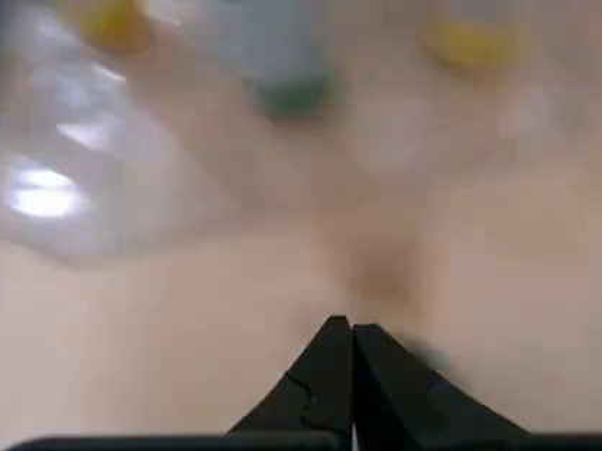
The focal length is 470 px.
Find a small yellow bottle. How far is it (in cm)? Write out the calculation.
Location: (473, 31)
Opposite edges: (427, 37), (518, 37)
Size in the image = 518 - 427 = 91 px
Physical size ~ 3.4 cm
Depth = focal length * physical size / size in the image = 470 * 3.4 / 91 = 17.6 cm
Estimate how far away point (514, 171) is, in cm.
16.0
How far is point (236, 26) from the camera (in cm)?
21.9
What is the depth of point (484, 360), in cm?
14.2
